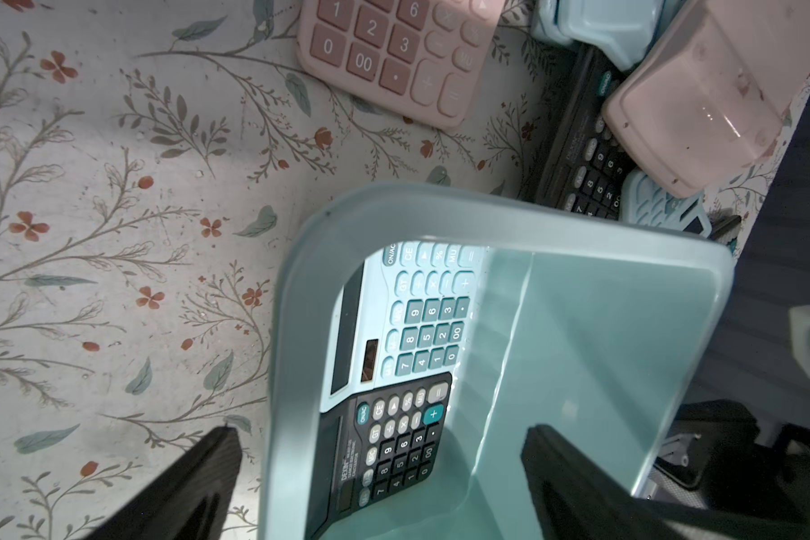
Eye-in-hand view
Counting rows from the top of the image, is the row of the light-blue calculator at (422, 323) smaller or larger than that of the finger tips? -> Smaller
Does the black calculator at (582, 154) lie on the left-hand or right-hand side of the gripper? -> Right
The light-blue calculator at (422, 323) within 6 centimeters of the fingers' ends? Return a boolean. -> False
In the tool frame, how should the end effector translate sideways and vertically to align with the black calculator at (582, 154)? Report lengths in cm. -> 16.9 centimeters to the right / 5.5 centimeters up
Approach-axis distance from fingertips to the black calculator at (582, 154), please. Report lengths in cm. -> ~20.0 centimeters
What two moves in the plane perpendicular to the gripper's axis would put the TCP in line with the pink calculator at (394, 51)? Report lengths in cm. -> 1.1 centimeters to the right / 11.5 centimeters up
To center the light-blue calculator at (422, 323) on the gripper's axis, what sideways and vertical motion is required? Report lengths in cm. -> 3.6 centimeters to the right / 5.5 centimeters down
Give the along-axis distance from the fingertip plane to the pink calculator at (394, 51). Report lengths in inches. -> ~6.1 inches
